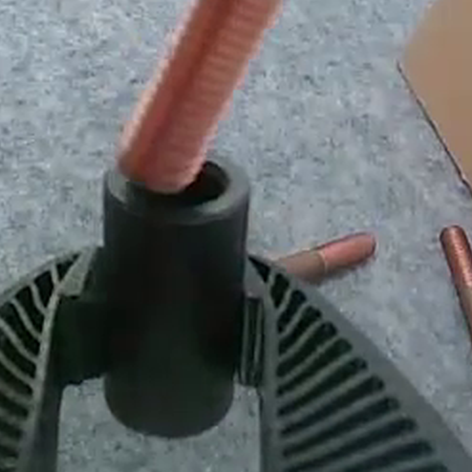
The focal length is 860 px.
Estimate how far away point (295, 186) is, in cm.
32.9
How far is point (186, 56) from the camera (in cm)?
10.1
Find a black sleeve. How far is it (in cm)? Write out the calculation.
Position in the image: (174, 302)
Edges: (83, 289), (243, 303)
Size in pixels = sqrt((243 - 83)^2 + (303 - 289)^2) = 161 px
Actual size ≈ 2.2 cm
Distance from the camera = focal length * actual size / size in pixels = 860 * 2.2 / 161 = 11.8 cm
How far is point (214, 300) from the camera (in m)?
0.114
